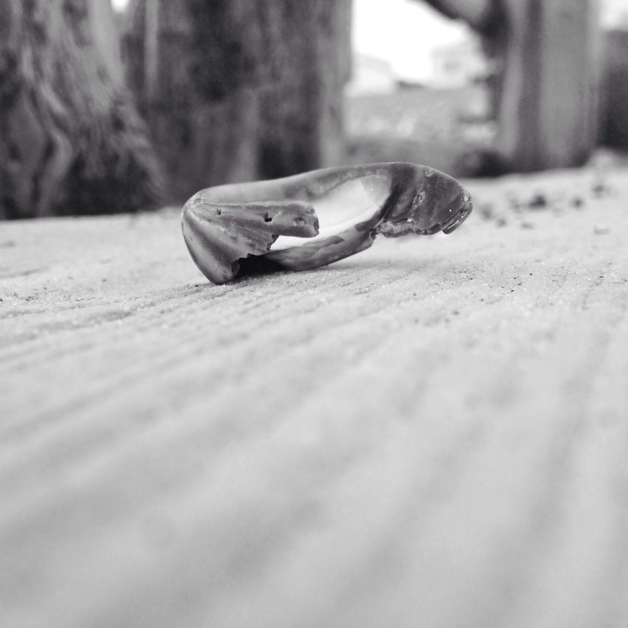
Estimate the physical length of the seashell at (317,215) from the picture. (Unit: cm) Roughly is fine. ~4 centimeters
